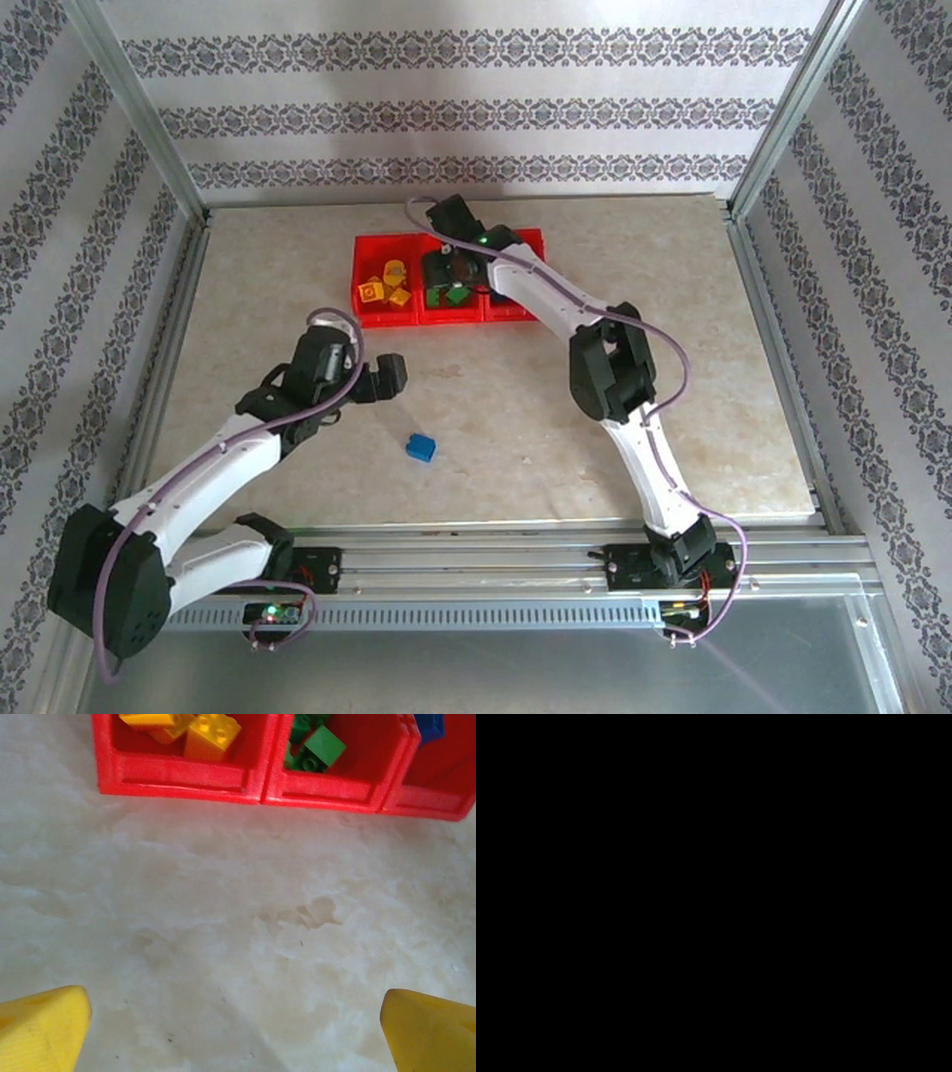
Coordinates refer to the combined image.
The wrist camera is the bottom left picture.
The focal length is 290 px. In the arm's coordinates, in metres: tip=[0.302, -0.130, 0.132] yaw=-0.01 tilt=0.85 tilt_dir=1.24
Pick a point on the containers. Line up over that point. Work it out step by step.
Containers: at (186, 784)
Going straight down, the gripper lands at: (174, 1000)
Error right in the picture ≈ -0.008 m (measured parallel to the ground, though from here the point appears right of the landing spot)
Error up in the picture ≈ 0.148 m
Picture right, in the arm's axes = (cos(yaw), sin(yaw)) = (cos(-0.01), sin(-0.01)) = (1.000, -0.010)
Picture up, in the arm's axes = (-sin(yaw), cos(yaw)) = (0.010, 1.000)
Move = error right × picture right + error up × picture up = -0.008 × (1.000, -0.010) + 0.148 × (0.010, 1.000) = (-0.007, 0.148) m
Target = tip + move = (0.302, -0.130) + (-0.007, 0.148) = (0.295, 0.018) m
Length of the move = √((-0.007)² + 0.148²) = 0.148 m
Lined up already (within 0.02 m)? 0.148 ≥ 0.02, so no
